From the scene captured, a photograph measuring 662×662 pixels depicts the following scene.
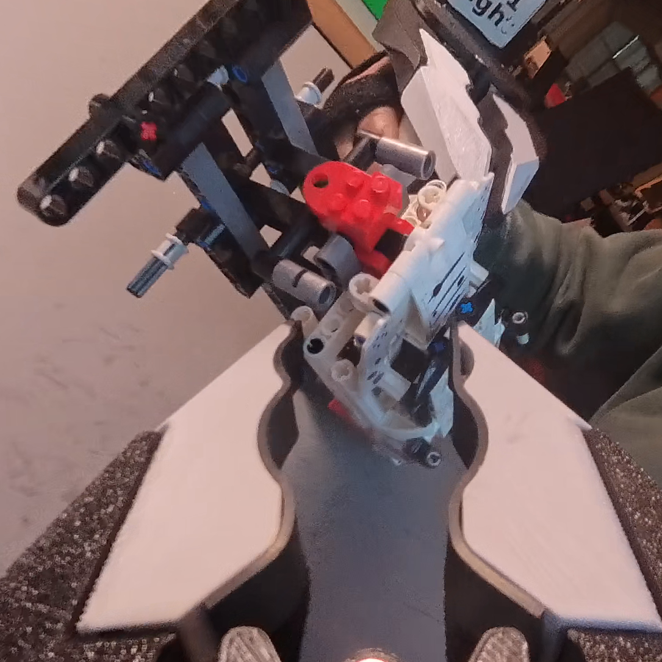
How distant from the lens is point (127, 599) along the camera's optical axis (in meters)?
0.065

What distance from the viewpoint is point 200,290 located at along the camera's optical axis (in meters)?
0.243

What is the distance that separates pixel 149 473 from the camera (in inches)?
3.41

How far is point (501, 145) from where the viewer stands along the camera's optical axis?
18.2 cm

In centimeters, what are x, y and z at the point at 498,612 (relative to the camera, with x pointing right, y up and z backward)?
(2.4, -4.0, -6.4)

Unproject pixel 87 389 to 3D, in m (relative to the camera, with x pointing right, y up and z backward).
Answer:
(-0.082, -0.022, -0.179)

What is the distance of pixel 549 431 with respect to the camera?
8.9 centimetres

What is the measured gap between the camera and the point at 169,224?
25.3 cm

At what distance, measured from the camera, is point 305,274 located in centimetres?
13.5

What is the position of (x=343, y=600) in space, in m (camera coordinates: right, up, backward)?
(0.006, -0.115, -0.198)

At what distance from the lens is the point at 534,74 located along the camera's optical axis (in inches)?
167.16

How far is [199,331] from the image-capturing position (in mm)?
227
